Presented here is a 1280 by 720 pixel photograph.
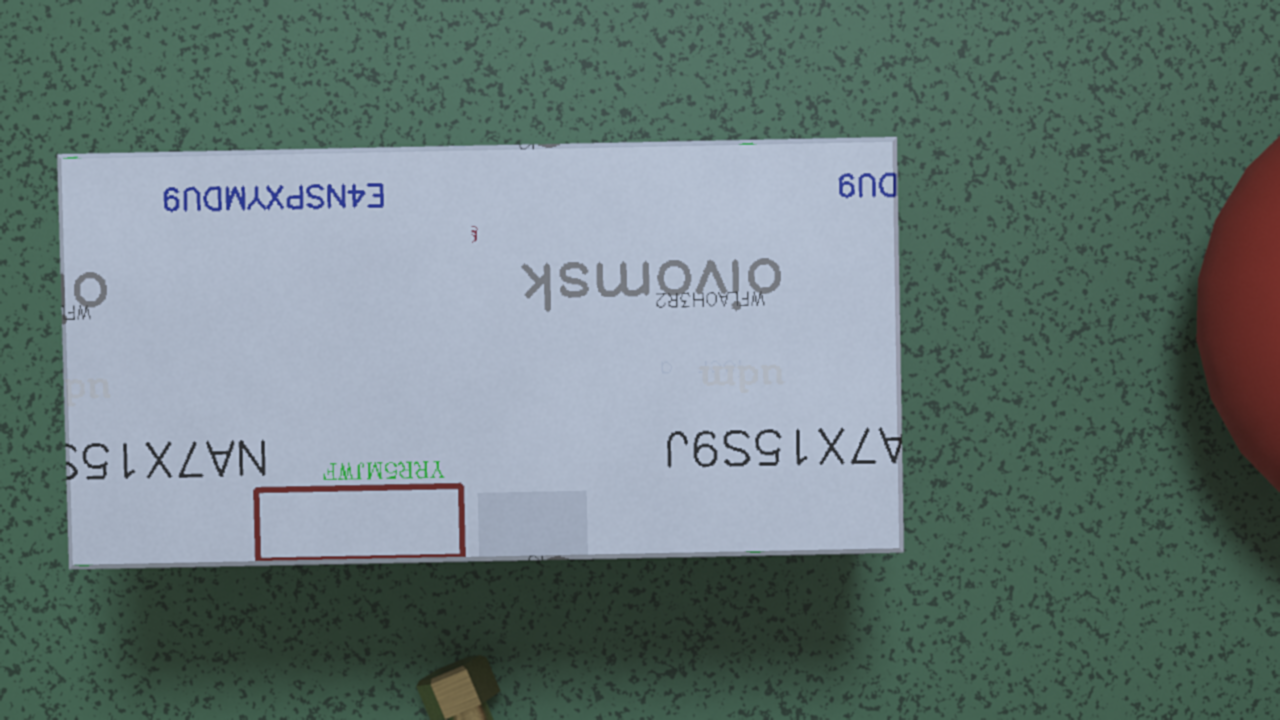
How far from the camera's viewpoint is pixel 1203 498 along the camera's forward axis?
1.536 ft

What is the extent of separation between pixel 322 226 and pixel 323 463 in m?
0.038

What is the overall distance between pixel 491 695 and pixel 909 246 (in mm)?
116

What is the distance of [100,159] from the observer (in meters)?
0.388

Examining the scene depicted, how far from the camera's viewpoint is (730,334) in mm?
388

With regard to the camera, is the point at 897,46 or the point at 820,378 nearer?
the point at 820,378

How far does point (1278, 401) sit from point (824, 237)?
0.084 m

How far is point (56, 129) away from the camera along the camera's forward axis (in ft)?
1.529

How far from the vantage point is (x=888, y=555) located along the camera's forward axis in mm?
469

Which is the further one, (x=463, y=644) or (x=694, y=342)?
(x=463, y=644)

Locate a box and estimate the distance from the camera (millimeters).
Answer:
[481, 353], 389 millimeters

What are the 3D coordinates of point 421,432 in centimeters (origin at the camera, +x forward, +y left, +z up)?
(38.9, 3.5, -1.1)

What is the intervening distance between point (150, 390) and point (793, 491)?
4.06 inches

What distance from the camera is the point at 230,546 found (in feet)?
1.279

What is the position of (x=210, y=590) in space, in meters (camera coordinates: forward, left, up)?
(0.469, 0.082, -0.044)

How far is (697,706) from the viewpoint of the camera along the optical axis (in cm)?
47.0

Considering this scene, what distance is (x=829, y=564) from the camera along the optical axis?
0.469 metres
